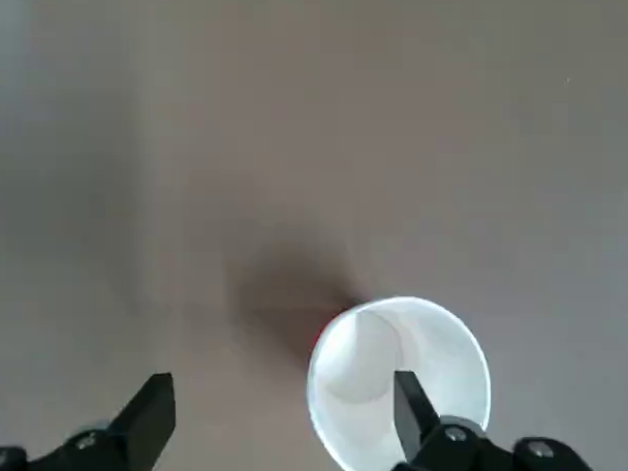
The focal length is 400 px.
**Which of the spot at [502, 46] or the spot at [165, 205] is the shorter distance from the camera?**
the spot at [165, 205]

**Depth order question: does the spot at [343, 451] come after the spot at [305, 422] going away from the camera? (yes/no)**
no

**Guess how far the spot at [55, 187] is from the lens. Round it.**
23 cm

**Depth of the spot at [384, 256] from the viewer? Round it.**
24 cm

**Guess how far the spot at [508, 291] is from the lens. Round it.**
25 cm

**Determine the distance from the spot at [343, 451] to the spot at [165, 205]. Round it.**
16 cm

